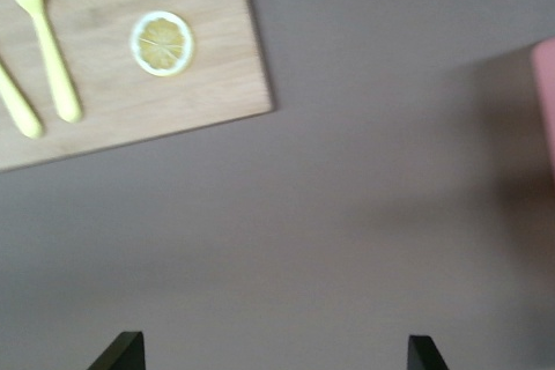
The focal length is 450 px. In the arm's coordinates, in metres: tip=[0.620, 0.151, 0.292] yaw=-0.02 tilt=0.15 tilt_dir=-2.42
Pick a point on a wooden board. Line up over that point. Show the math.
Wooden board: pixel (130, 104)
Spot straight below the gripper: (329, 175)
Error right in the picture ≈ -0.195 m
Error up in the picture ≈ 0.074 m
Picture right, in the arm's axes = (cos(yaw), sin(yaw)) = (cos(-0.02), sin(-0.02)) = (1.000, -0.020)
Picture up, in the arm's axes = (-sin(yaw), cos(yaw)) = (0.020, 1.000)
Move = error right · picture right + error up · picture up = -0.195 · (1.000, -0.020) + 0.074 · (0.020, 1.000) = (-0.194, 0.078) m
Target = tip + move = (0.620, 0.151) + (-0.194, 0.078) = (0.426, 0.229) m
Distance to move = √((-0.194)² + 0.078²) = 0.209 m
Lined up before moving (within 0.02 m)? 0.209 ≥ 0.02, so no
